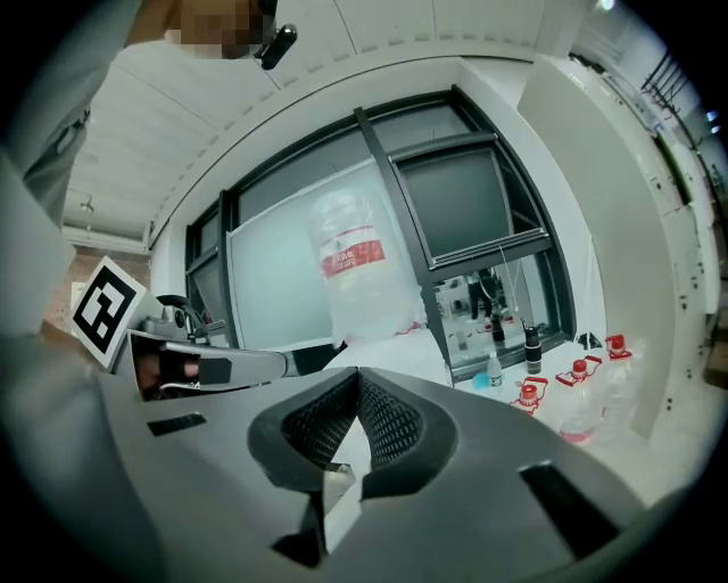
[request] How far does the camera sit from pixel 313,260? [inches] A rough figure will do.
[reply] 48 in.
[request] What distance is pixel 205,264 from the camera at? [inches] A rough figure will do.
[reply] 63 in.
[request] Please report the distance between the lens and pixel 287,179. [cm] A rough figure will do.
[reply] 141 cm.
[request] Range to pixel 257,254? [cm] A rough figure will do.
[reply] 138 cm.
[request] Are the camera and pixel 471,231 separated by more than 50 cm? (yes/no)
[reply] Yes.
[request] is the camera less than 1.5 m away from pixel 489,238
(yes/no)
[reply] Yes.
